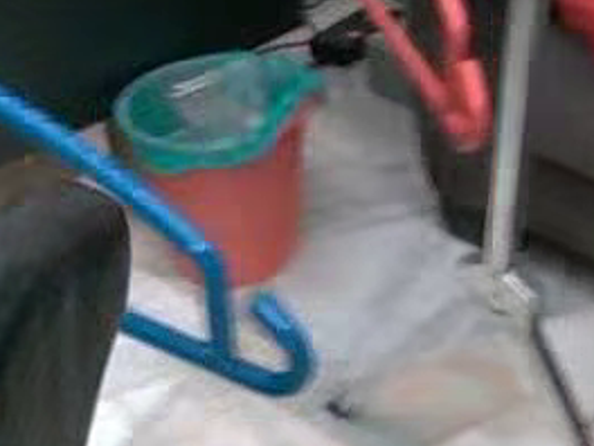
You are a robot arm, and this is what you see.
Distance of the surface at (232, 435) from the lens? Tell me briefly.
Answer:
Somewhere near 109.5 centimeters.
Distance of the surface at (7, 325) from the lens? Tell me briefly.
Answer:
Somewhere near 7.1 centimeters.
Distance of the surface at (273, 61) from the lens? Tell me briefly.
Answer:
Somewhere near 128.1 centimeters.
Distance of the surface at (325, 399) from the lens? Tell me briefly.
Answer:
Somewhere near 112.8 centimeters.
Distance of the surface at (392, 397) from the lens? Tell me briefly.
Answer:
Somewhere near 112.6 centimeters.
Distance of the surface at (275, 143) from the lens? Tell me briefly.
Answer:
Somewhere near 118.2 centimeters.
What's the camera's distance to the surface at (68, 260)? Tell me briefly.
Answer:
8.3 centimeters from the camera.
